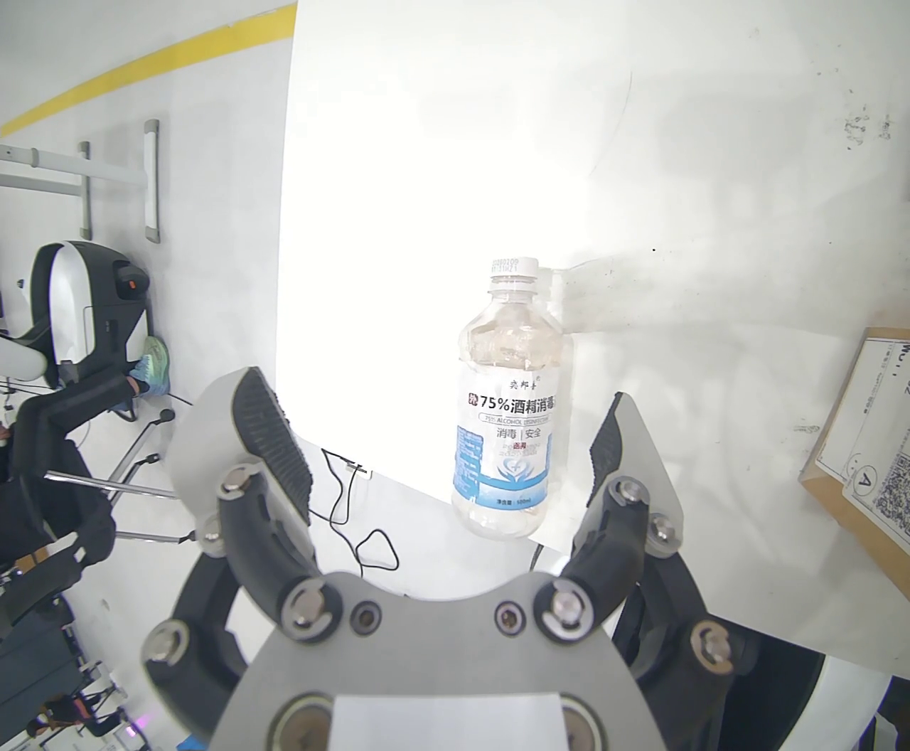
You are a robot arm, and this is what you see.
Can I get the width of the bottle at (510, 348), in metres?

0.060 metres

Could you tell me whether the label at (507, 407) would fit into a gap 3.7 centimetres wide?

no

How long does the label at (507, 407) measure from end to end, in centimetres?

8.9 centimetres

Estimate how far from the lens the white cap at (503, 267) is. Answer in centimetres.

19.8 centimetres

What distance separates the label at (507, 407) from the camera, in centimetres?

20.2 centimetres

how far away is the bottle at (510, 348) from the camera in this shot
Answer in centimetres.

19.7 centimetres

